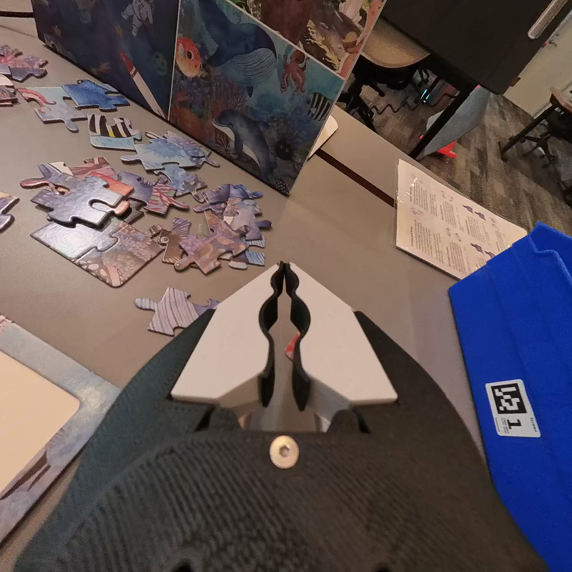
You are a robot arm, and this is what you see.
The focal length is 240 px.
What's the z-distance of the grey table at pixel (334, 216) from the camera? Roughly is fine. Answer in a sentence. The camera is 28 cm from the grey table at pixel (334, 216).
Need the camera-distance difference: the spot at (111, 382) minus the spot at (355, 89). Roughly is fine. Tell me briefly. About -159 cm.
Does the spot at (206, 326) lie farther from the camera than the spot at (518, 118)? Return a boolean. False
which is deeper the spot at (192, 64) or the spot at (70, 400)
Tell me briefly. Probably the spot at (192, 64).
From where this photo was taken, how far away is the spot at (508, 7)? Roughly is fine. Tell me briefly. Roughly 18 cm.
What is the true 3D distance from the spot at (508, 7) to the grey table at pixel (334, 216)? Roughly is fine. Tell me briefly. Just about 20 cm.
